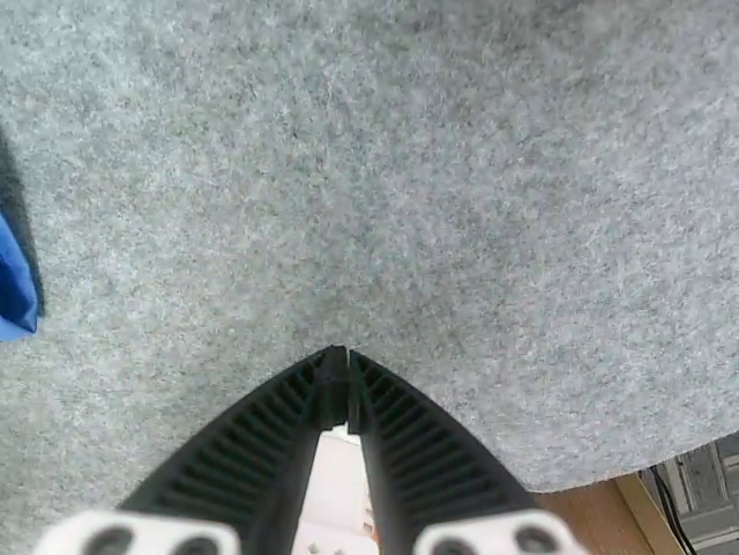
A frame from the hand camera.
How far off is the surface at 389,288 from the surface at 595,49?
11.2 cm
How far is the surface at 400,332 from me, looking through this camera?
21.9 cm
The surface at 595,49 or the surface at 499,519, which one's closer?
The surface at 499,519
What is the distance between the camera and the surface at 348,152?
19.2 cm
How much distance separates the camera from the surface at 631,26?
17.3 cm
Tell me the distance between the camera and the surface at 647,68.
17.8 cm
